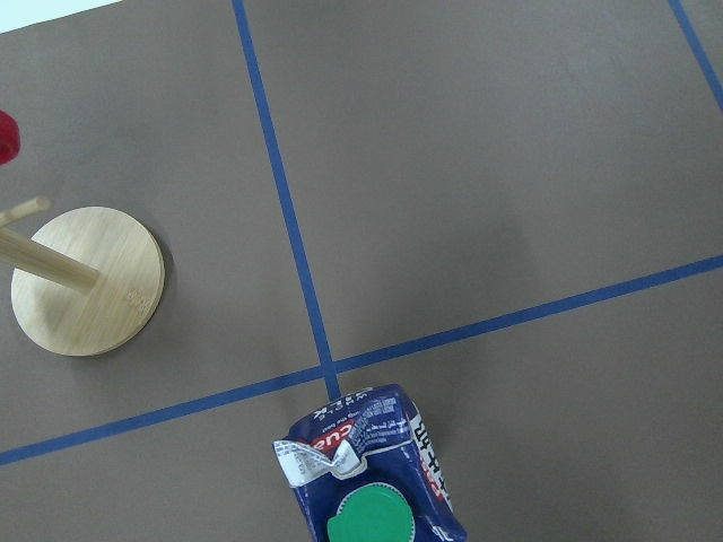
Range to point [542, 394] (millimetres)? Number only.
417
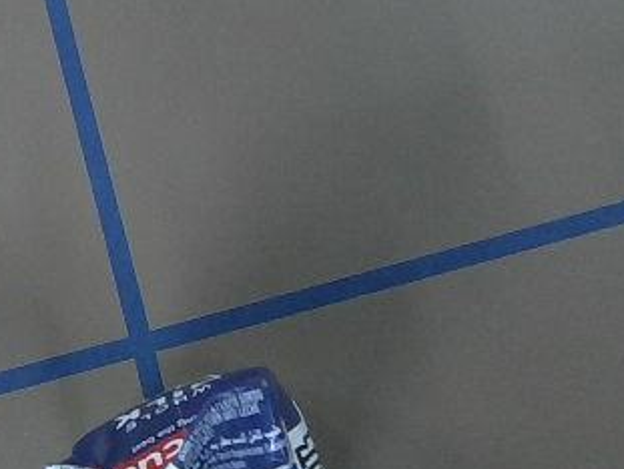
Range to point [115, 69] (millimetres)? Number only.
446
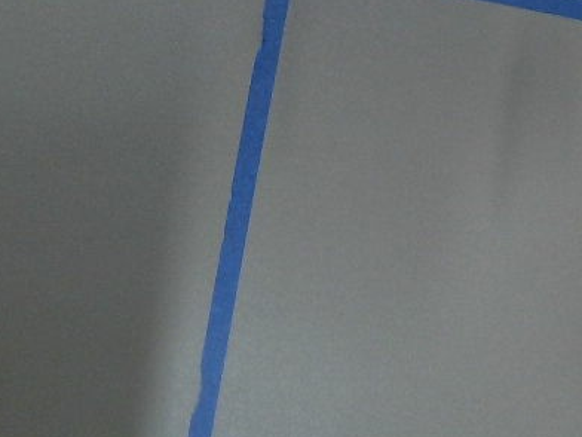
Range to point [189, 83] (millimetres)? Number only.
295
